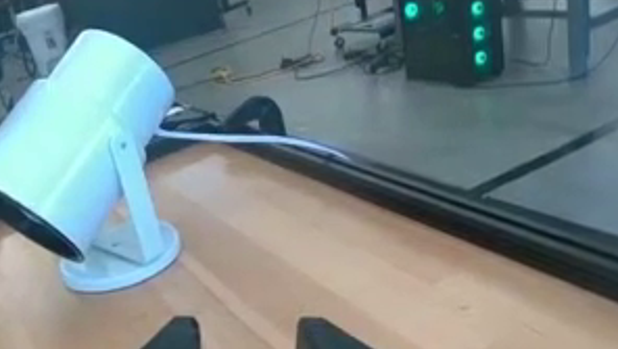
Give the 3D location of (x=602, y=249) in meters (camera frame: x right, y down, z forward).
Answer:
(0.168, 0.045, 0.427)

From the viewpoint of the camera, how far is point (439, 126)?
3.26 meters

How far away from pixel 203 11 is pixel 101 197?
184.29 inches

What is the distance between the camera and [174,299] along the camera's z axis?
0.48 metres

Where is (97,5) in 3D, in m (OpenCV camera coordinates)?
(-1.459, -1.163, 4.617)

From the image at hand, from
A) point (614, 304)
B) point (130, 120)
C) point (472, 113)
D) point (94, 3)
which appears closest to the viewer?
point (614, 304)

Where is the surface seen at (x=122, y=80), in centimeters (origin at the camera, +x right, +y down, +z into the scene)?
(-13.9, -7.0, 49.8)

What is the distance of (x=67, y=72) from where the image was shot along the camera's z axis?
0.50m

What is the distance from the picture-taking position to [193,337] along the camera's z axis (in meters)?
0.10

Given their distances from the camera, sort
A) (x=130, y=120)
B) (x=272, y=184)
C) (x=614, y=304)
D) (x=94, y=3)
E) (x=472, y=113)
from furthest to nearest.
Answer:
(x=94, y=3) > (x=472, y=113) > (x=272, y=184) > (x=130, y=120) > (x=614, y=304)

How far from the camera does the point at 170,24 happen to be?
15.986 feet

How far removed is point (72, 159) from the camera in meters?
0.47

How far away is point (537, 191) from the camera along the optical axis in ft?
8.19

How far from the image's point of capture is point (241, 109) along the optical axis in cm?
79.5

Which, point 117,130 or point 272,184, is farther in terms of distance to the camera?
point 272,184

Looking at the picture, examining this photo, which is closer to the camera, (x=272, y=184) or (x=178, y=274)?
(x=178, y=274)

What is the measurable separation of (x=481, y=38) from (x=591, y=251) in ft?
11.02

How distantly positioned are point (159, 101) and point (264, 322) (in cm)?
19.9

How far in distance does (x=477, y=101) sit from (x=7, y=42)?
311.8cm

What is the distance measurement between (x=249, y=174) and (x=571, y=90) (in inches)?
116.72

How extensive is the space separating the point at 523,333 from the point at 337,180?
0.27 m

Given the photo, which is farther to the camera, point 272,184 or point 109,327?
point 272,184

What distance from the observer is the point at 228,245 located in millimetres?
550
